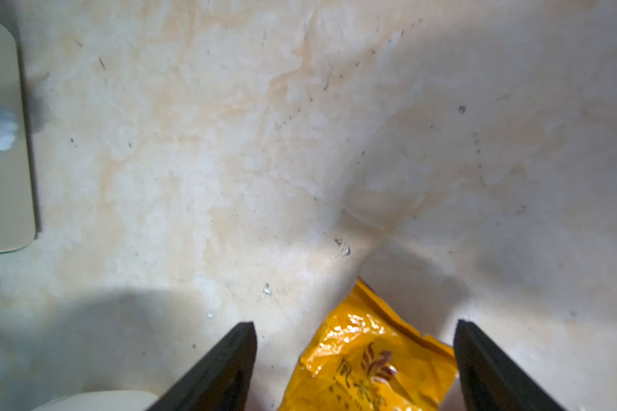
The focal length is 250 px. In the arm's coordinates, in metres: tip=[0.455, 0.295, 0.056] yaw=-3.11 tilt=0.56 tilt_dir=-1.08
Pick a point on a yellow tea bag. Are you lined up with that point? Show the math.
Yellow tea bag: at (370, 366)
Where the gripper would land: (351, 321)
Offset right in the image ≈ 0.009 m
Offset up in the image ≈ -0.014 m
Image right, in the arm's axes = (cos(yaw), sin(yaw)) = (cos(-3.11), sin(-3.11)) = (-1.000, -0.032)
Image up, in the arm's axes = (-sin(yaw), cos(yaw)) = (0.032, -1.000)
Move = offset right * image right + offset up * image up = 0.009 * (-1.000, -0.032) + (-0.014) * (0.032, -1.000) = (-0.009, 0.014) m
New position = tip + move = (0.455, 0.295) + (-0.009, 0.014) = (0.446, 0.309) m
Length of the move = sqrt((-0.009)^2 + 0.014^2) = 0.017 m
Lined up (within 0.02 m)? 0.017 < 0.02, so yes
